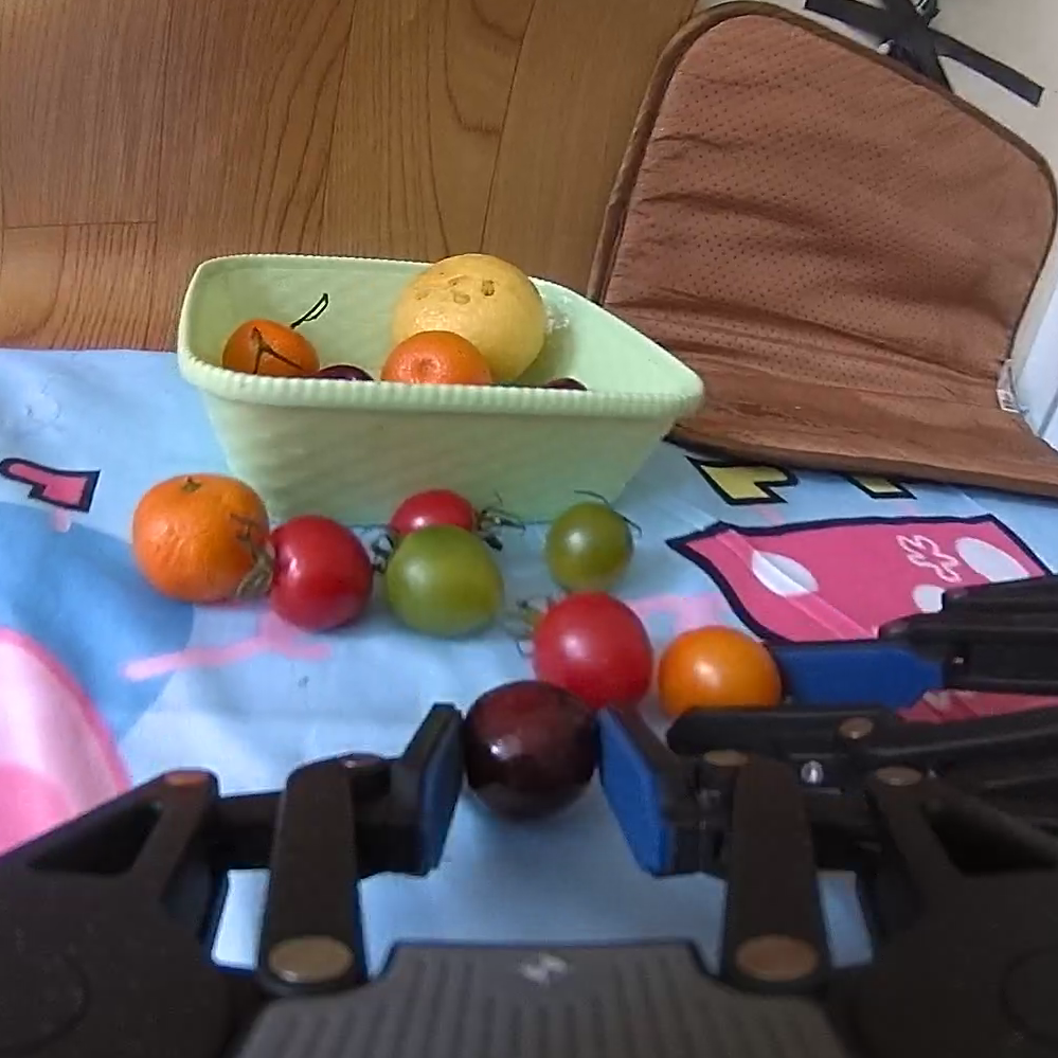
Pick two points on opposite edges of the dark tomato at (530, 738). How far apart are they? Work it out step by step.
Actual span ~ 2.7 cm
Endpoints: (530, 681), (530, 819)
Span in pixels = 819 - 681 = 138 px
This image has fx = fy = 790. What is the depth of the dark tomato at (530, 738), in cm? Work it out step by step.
Depth = focal length * actual span / span in pixels = 790 * 2.7 / 138 = 15.5 cm
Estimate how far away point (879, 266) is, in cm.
47.0
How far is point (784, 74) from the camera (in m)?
0.379
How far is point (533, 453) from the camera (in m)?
0.239
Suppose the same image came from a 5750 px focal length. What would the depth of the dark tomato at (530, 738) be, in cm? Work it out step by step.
Depth = focal length * actual span / span in pixels = 5750 * 2.7 / 138 = 112.5 cm
